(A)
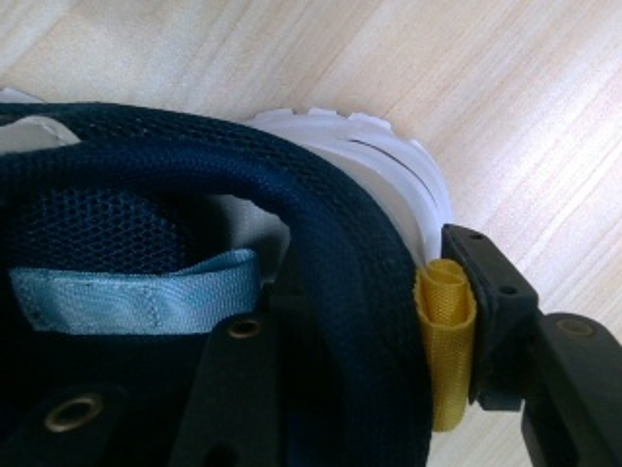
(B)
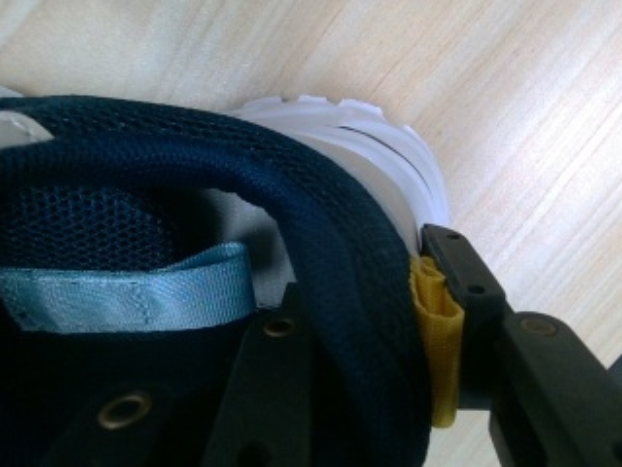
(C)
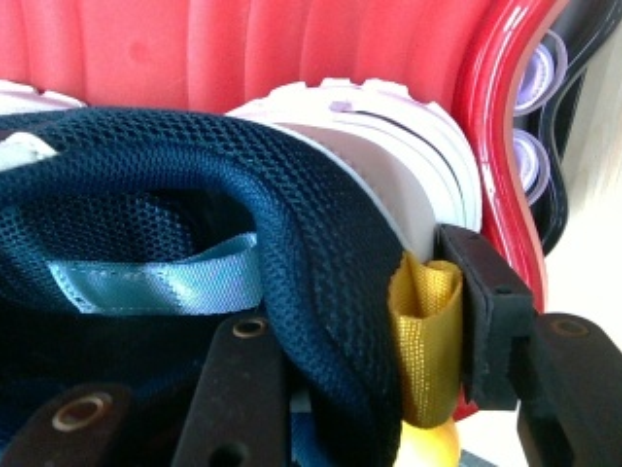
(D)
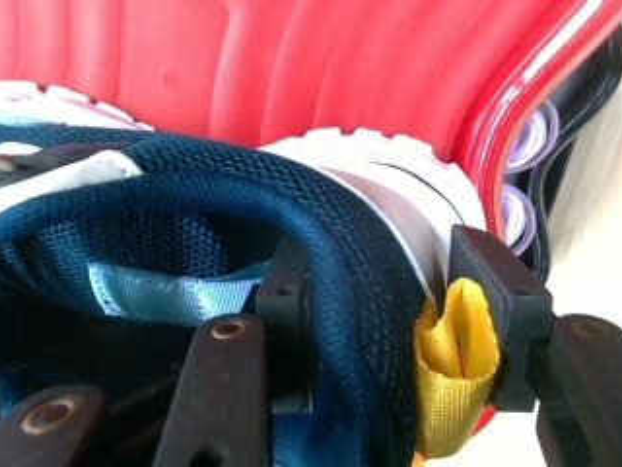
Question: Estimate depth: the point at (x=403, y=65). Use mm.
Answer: It's about 155 millimetres away.

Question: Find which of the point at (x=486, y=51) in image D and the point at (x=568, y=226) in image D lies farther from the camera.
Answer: Probably the point at (x=568, y=226) in image D.

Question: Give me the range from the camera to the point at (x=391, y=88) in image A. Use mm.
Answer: About 147 millimetres from the camera.

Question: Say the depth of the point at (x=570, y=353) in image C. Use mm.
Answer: Roughly 62 millimetres.

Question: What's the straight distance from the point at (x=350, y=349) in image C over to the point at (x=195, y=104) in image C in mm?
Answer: That's roughly 108 millimetres.

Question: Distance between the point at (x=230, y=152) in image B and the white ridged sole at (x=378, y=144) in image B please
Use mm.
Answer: 65 millimetres

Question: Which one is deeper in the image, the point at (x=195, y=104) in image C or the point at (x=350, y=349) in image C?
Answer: The point at (x=195, y=104) in image C, by depth.

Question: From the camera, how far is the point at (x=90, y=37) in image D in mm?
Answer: Its depth is about 163 millimetres.

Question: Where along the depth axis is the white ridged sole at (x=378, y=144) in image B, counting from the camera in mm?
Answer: It's about 133 millimetres away.

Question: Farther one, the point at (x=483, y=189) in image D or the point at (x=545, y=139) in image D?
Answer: The point at (x=545, y=139) in image D is more distant.

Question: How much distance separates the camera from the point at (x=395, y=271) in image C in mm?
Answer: Approximately 80 millimetres.

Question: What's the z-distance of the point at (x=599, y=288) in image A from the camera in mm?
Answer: About 171 millimetres.

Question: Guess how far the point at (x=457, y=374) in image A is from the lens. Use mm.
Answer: I'd say 74 millimetres.

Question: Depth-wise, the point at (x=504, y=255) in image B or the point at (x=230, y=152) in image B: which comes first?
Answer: The point at (x=230, y=152) in image B is the nearer one.

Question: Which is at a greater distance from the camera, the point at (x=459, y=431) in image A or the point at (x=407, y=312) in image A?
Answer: The point at (x=459, y=431) in image A lies farther out.

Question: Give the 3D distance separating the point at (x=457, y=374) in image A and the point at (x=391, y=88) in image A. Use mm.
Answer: I get 106 millimetres.

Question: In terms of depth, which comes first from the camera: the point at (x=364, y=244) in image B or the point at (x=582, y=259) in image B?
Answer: The point at (x=364, y=244) in image B is closer to the camera.

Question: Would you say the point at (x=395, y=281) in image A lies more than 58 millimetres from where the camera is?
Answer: yes

